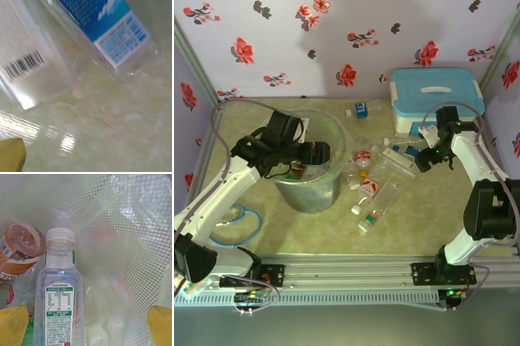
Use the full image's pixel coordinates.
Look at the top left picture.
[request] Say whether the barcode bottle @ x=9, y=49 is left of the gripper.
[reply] Yes
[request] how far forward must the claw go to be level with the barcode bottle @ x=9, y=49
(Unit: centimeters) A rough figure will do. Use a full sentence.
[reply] Ignoring sideways offset, the barcode bottle @ x=9, y=49 is ahead of the fingertips along the approach axis by 6 cm.
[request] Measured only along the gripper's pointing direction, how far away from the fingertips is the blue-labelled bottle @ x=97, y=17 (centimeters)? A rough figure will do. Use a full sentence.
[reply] For the fingertips to be even with the blue-labelled bottle @ x=97, y=17, the arm must advance 7 cm.
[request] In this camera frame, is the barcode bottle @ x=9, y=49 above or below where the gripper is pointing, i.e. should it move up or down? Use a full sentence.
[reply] To aim directly at the barcode bottle @ x=9, y=49, the end effector must shift, in its own camera frame, up.
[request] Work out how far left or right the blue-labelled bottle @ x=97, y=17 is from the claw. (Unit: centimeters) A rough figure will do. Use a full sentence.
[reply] The lateral shift required before the jaws line up with the blue-labelled bottle @ x=97, y=17 is 1 cm to the left.
